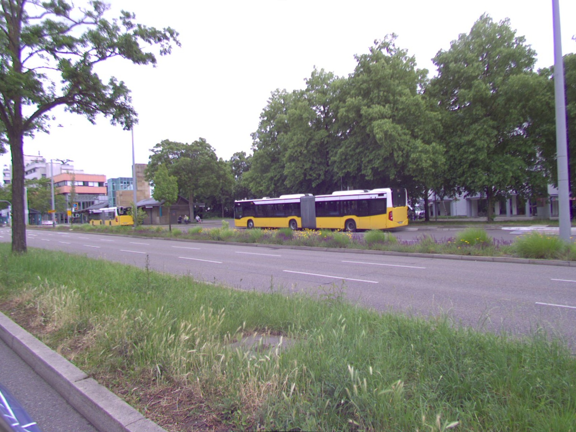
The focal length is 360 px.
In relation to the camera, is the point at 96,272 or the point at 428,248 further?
the point at 428,248

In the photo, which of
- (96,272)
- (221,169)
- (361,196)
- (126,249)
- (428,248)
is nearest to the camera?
(96,272)

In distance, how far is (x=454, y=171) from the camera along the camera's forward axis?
27.9 metres

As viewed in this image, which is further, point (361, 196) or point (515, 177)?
point (515, 177)

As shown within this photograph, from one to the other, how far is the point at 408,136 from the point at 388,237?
1250cm

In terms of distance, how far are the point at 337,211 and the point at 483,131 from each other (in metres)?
12.1

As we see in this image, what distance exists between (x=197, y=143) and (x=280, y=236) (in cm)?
3552

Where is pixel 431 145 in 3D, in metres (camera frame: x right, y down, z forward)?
(10.26, -4.90, 25.83)

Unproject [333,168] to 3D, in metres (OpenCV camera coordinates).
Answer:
(4.07, -4.16, 32.28)

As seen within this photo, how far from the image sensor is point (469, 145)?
88.3 ft

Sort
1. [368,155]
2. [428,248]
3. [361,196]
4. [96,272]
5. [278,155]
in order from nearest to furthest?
[96,272]
[428,248]
[361,196]
[368,155]
[278,155]

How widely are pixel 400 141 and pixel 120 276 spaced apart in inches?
877

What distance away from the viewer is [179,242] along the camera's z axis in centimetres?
2548

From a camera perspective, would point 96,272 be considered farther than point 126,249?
No

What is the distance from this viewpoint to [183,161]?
4961cm

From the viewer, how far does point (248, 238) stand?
21257mm

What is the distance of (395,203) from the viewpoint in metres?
24.9

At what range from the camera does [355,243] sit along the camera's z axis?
17.6 metres

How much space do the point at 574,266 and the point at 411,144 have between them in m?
16.6

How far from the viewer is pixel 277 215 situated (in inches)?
1282

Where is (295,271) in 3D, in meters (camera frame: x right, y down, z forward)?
(0.20, 1.52, 10.13)

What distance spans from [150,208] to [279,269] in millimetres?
48933

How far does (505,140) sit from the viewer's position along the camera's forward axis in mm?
28275
